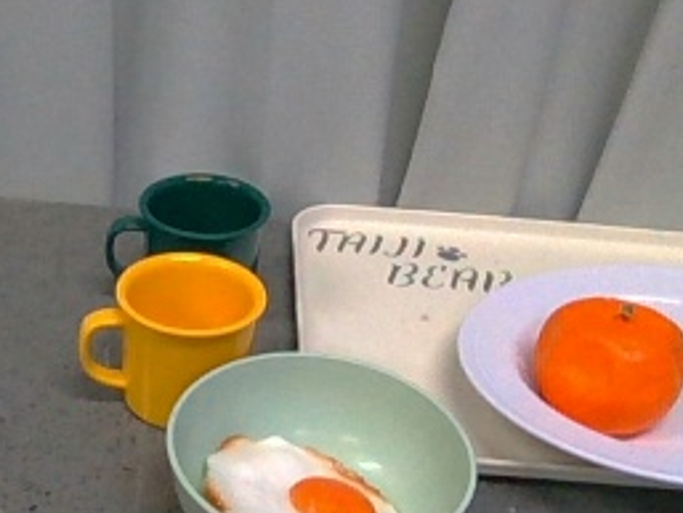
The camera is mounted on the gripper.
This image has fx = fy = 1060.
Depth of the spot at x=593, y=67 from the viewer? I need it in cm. Approx. 73.7 centimetres
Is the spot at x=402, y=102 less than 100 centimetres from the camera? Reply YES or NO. YES
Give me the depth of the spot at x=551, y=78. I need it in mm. Approx. 731 millimetres
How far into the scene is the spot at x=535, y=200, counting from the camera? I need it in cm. Approx. 77.8 centimetres
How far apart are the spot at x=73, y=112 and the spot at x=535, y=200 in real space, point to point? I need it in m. Approx. 0.328 metres
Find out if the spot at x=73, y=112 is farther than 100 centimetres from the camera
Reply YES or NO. NO
